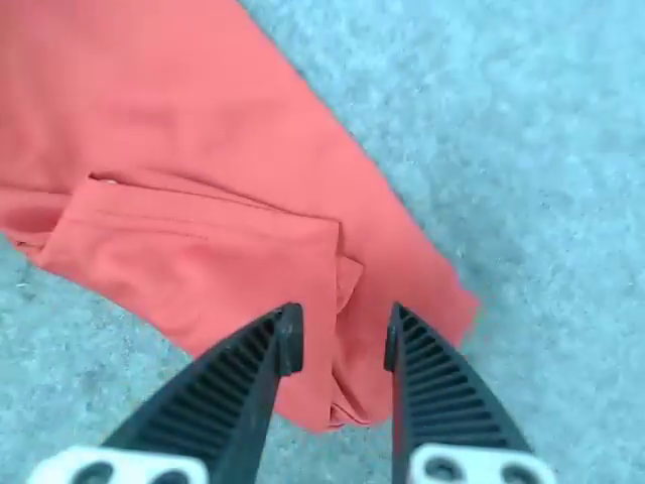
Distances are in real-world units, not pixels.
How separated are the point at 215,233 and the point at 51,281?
0.070m

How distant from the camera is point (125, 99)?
19.6 cm

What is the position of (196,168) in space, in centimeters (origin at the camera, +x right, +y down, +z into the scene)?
(-6.0, -3.3, 20.1)

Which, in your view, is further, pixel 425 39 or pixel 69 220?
pixel 425 39

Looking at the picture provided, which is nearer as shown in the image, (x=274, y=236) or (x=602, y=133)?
(x=274, y=236)

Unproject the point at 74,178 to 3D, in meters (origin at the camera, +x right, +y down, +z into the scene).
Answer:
(-0.107, -0.026, 0.190)

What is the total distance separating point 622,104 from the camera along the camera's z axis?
0.896ft

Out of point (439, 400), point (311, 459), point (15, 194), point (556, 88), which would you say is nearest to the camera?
point (439, 400)

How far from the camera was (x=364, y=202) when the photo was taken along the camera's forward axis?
0.217m

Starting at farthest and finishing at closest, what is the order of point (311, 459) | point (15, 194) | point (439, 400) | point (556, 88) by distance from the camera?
point (556, 88) > point (311, 459) > point (15, 194) > point (439, 400)

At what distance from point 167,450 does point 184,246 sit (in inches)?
4.88

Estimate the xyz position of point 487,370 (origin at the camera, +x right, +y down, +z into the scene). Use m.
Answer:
(0.085, 0.070, 0.249)

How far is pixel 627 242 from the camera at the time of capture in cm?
27.7

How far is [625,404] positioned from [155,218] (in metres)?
0.289

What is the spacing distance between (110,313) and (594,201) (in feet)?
0.872

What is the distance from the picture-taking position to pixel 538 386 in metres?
0.259

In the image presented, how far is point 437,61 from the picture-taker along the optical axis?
0.784ft

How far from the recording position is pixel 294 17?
0.218 m

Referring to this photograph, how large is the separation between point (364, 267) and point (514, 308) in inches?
3.85

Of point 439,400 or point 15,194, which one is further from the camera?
point 15,194

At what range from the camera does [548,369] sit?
26.1 cm

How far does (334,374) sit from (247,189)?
0.092m

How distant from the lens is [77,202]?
0.604 ft
